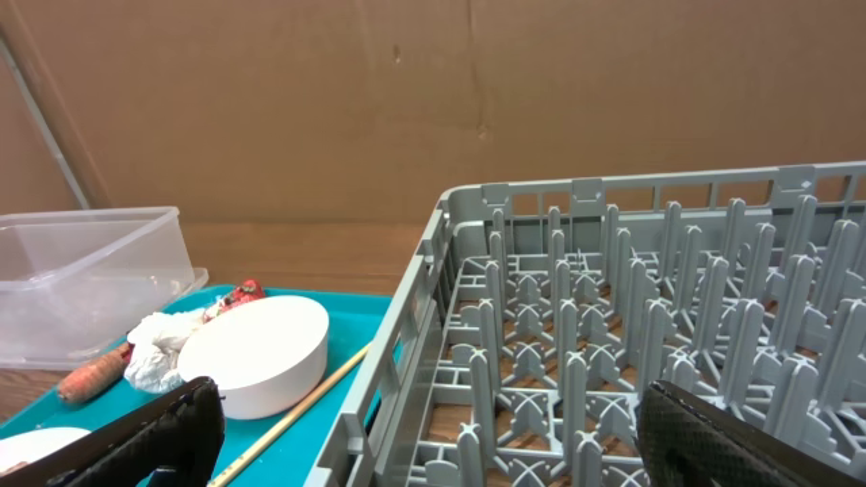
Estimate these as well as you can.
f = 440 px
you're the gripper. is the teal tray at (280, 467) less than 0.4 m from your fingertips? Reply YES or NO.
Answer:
YES
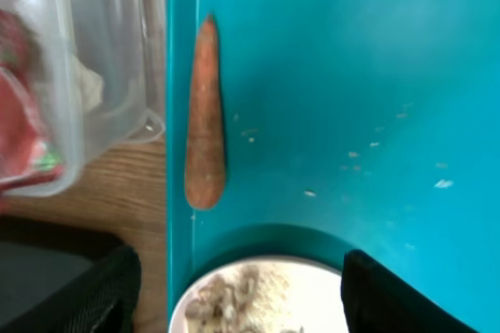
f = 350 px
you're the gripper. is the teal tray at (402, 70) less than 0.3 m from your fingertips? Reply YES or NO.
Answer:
YES
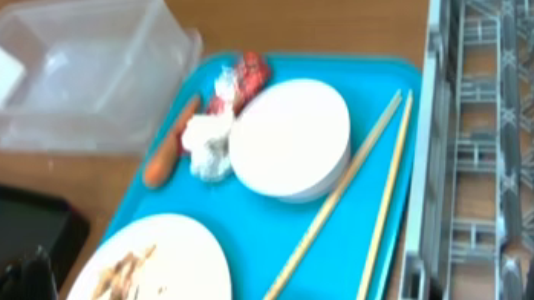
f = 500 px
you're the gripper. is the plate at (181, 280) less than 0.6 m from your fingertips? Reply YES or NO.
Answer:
YES
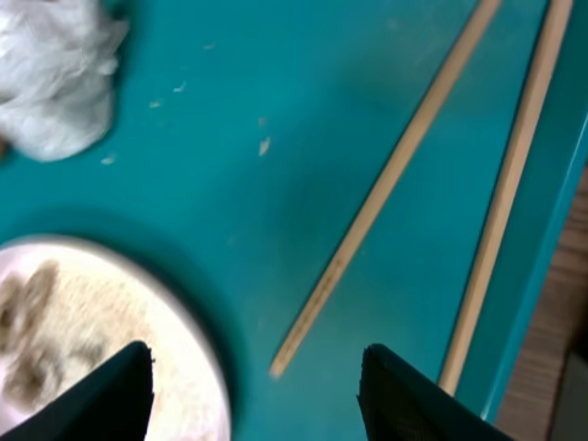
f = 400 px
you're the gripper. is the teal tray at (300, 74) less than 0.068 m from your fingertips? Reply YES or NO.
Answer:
NO
